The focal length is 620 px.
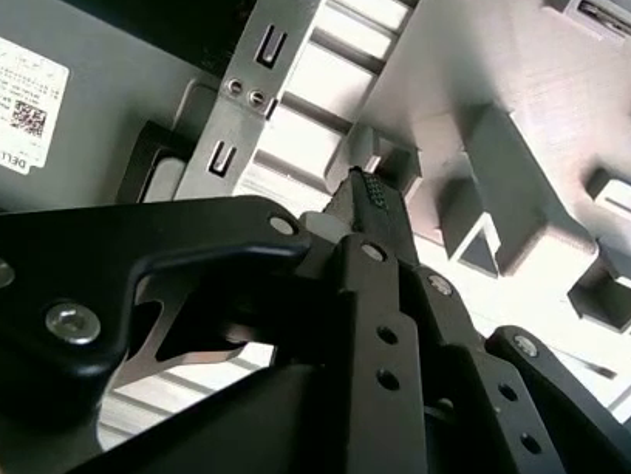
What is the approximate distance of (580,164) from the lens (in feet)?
1.17

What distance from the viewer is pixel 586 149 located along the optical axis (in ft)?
1.15

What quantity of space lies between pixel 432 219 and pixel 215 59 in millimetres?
219

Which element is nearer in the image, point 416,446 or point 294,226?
point 416,446

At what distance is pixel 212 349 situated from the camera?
0.11 meters

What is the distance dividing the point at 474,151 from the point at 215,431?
293 mm

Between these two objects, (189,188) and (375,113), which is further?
(375,113)

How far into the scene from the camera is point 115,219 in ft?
0.32

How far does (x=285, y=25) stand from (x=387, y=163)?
0.637ft

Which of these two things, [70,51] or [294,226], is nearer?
[294,226]

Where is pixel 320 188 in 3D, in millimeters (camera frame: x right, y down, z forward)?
(4, -30, 381)

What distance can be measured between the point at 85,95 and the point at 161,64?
1.06 inches

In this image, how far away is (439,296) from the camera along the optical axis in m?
0.12

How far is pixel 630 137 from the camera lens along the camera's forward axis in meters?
0.35

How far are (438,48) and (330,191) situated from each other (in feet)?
0.34

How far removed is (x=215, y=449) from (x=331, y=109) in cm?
30.0

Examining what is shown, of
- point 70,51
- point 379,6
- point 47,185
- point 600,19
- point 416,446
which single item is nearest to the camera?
point 416,446

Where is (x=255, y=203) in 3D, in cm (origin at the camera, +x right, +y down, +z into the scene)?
(-1.2, -0.6, 12.0)

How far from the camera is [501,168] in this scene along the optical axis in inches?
11.59

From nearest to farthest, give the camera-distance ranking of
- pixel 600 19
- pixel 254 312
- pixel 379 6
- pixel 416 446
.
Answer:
pixel 416 446, pixel 254 312, pixel 600 19, pixel 379 6

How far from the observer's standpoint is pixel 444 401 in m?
0.10

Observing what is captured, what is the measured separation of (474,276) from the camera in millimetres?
408

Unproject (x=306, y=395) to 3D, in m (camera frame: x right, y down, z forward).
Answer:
(-0.001, 0.023, 0.087)
